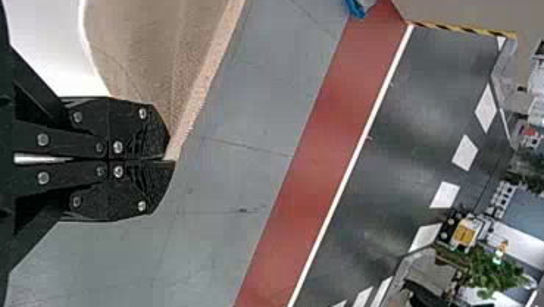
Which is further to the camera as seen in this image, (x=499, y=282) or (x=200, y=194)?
(x=499, y=282)

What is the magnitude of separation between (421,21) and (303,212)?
177.2cm

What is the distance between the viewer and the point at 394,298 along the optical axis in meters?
6.226

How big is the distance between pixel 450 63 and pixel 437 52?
56.8cm

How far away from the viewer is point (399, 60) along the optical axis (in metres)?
2.805

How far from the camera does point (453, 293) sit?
26.252ft

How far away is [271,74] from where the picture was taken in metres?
1.769

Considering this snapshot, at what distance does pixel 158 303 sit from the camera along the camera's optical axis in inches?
71.40

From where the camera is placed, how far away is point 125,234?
1.501 meters

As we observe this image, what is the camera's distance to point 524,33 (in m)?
2.026

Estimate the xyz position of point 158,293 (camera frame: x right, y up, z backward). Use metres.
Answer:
(-0.636, -0.782, -1.784)

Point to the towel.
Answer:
[156,41]

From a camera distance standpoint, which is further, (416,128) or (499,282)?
(499,282)

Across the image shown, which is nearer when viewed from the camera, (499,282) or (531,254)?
(499,282)

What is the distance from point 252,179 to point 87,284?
99.0 centimetres

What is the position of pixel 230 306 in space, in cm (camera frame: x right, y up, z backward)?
(-30.8, -112.8, -234.1)

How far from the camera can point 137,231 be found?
1537 millimetres

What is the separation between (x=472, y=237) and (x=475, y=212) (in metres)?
3.351
